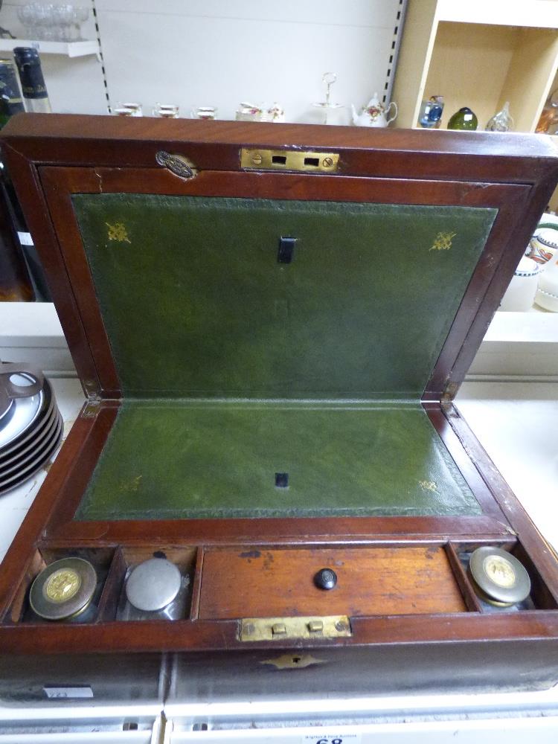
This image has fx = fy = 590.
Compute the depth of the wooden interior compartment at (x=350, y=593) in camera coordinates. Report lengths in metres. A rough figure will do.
0.46 meters.
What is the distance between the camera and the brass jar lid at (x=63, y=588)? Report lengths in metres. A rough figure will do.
0.44 meters.
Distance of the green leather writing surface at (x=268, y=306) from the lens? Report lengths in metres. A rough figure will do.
0.55 meters.
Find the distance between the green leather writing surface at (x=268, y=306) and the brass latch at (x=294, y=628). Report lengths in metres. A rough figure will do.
0.28 meters.
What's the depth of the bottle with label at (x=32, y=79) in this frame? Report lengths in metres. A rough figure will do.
0.70 meters.
